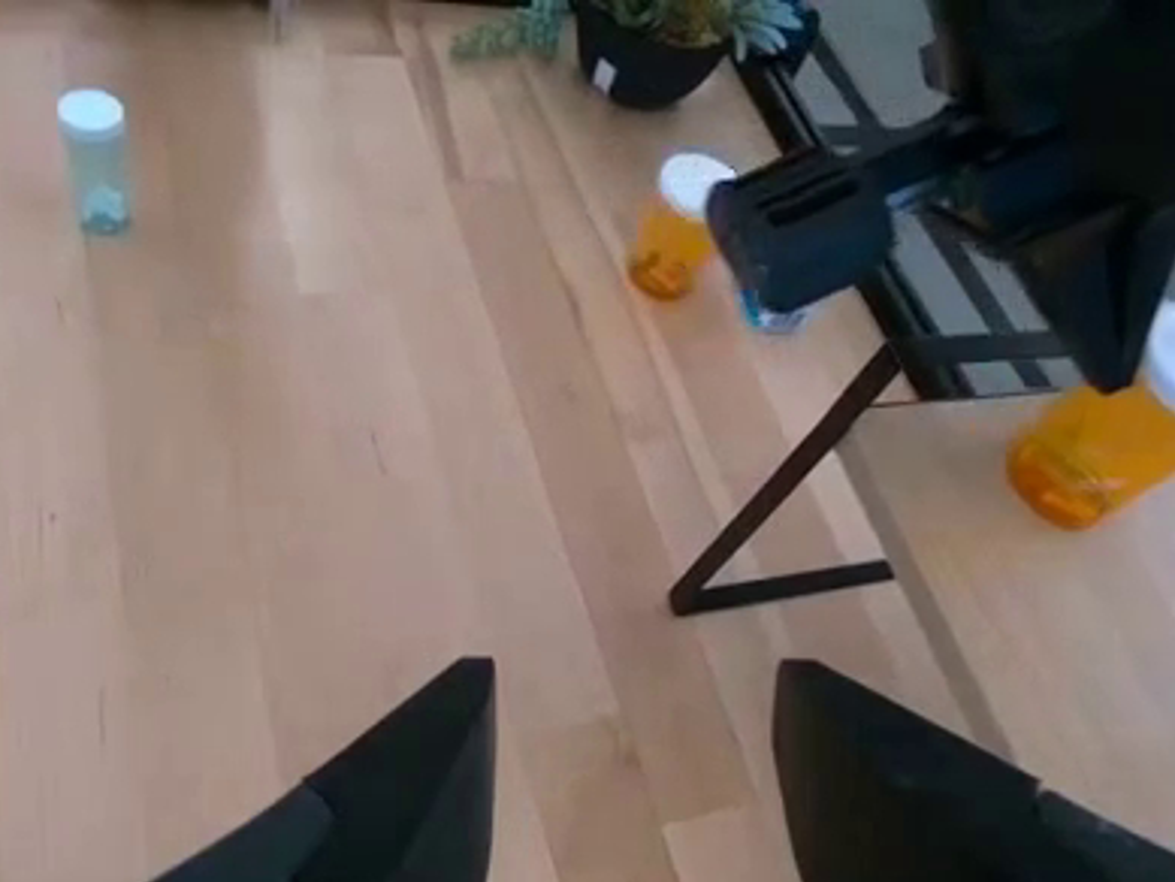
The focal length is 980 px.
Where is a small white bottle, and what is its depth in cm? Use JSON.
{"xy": [89, 107], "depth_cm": 42.2}
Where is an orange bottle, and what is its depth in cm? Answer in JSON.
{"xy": [1107, 442], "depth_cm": 30.5}
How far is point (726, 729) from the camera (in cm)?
42.0
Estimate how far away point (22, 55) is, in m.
0.513
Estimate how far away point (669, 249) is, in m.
0.519
